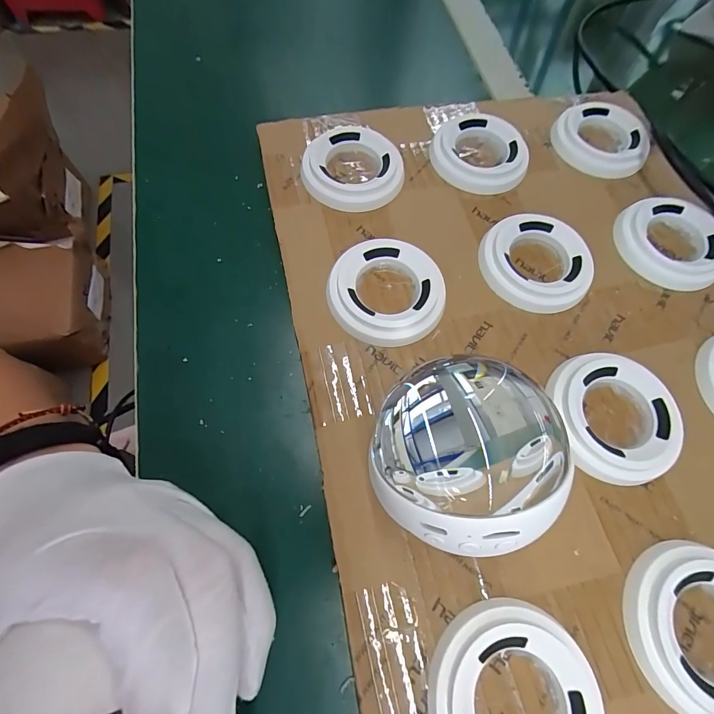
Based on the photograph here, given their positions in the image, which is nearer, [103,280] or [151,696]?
[151,696]

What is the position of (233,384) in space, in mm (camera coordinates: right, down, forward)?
(-72, 16, 216)

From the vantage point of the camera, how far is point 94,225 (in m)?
1.095

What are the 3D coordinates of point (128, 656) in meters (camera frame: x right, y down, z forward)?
(-0.060, 0.079, 0.098)

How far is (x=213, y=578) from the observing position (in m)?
0.117

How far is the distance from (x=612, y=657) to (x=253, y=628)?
0.162 m

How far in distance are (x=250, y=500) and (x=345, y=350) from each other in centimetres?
9.6

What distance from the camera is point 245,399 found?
214mm

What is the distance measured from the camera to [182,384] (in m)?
0.213

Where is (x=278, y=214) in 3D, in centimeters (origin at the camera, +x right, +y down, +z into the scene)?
(-5.3, -9.7, 25.2)

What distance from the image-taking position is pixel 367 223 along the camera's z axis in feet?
0.839

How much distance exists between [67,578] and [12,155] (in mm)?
1082

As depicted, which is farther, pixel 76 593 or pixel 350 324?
pixel 350 324

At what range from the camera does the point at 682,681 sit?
6.31 inches

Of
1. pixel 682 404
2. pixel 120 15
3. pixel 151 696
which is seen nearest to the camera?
pixel 151 696

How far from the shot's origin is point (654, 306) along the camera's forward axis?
0.241 metres

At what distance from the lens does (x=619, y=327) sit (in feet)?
0.768

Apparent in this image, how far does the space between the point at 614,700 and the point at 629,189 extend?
0.319 meters

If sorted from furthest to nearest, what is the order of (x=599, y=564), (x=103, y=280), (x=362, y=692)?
(x=103, y=280)
(x=599, y=564)
(x=362, y=692)

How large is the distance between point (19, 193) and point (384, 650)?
1.129 m

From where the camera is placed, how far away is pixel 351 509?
18.6 centimetres

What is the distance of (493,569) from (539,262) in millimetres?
190

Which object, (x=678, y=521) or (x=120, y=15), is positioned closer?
(x=678, y=521)
